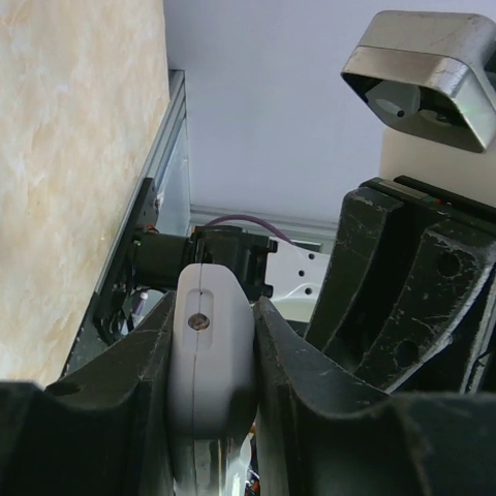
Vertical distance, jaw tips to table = 0.133 metres
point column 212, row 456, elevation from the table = 0.140 metres
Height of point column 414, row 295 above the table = 0.198 metres
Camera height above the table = 0.144 metres
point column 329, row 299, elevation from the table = 0.174 metres
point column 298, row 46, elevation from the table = 0.162 metres
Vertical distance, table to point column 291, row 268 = 0.180 metres
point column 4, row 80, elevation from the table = 0.000 metres
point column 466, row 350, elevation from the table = 0.219 metres
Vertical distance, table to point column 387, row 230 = 0.189 metres
